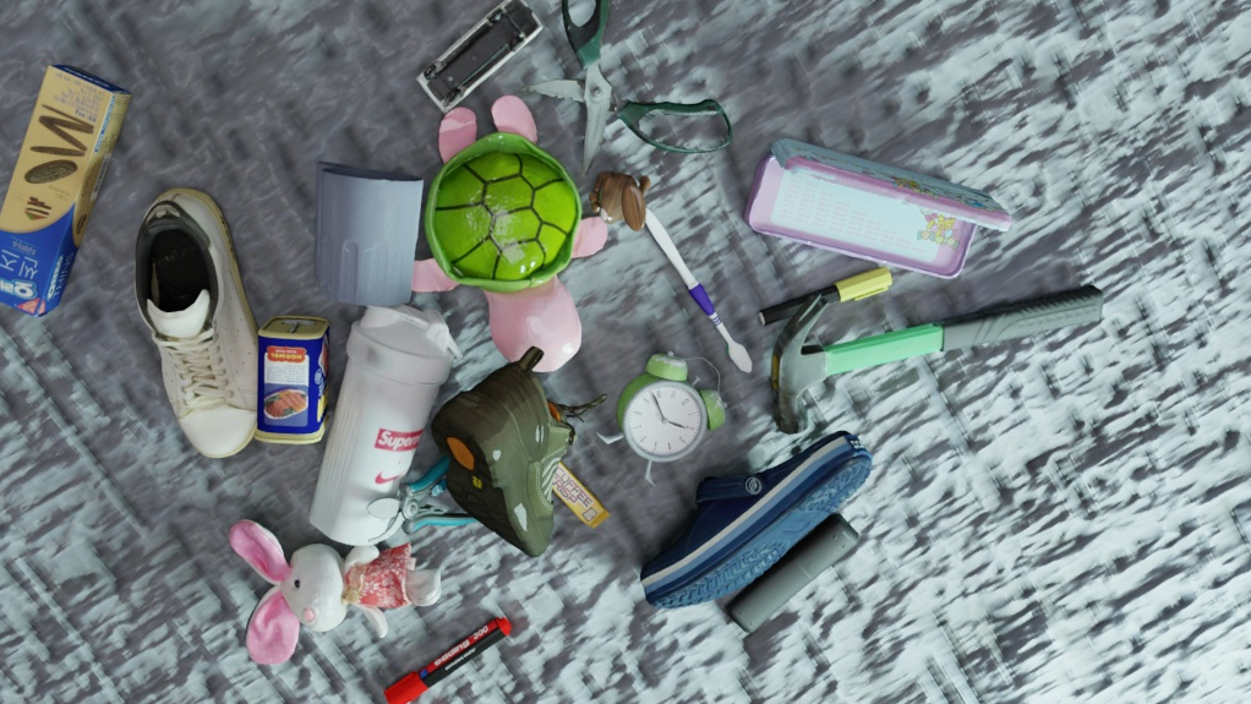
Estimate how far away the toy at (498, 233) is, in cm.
97.9
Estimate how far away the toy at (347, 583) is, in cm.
106.1
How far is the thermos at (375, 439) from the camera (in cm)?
101.9
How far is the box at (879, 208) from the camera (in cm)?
99.2
